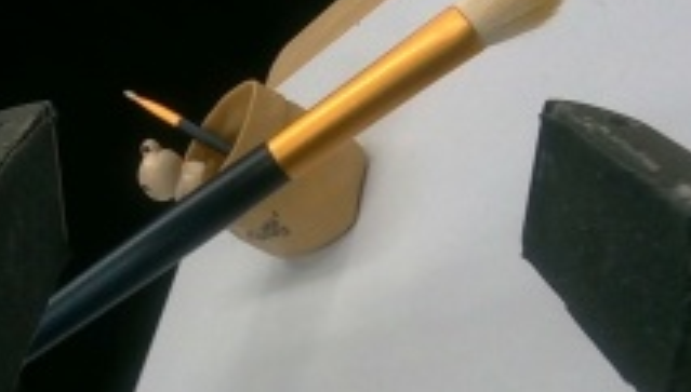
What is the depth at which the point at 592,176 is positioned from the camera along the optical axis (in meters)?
0.096

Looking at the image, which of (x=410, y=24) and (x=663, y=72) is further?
(x=410, y=24)

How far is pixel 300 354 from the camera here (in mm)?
353

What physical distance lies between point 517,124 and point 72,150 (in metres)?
1.031

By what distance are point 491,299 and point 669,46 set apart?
0.104 metres

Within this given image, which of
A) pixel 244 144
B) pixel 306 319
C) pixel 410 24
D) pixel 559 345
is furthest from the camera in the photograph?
pixel 410 24

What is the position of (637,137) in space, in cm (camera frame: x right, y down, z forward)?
(3.7, -0.8, 9.6)

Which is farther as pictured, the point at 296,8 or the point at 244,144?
the point at 296,8

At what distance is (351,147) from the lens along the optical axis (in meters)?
0.374

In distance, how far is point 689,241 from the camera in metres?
0.079

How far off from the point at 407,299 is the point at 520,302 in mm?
62

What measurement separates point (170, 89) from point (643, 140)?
1.298m

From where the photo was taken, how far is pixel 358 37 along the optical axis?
48.0cm

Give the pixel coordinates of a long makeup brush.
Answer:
[322, 127]

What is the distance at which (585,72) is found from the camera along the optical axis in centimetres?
27.7

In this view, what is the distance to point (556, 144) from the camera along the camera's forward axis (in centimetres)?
10.3

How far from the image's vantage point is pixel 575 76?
0.920 ft

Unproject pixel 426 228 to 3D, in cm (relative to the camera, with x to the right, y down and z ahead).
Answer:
(3.4, 1.4, 31.4)
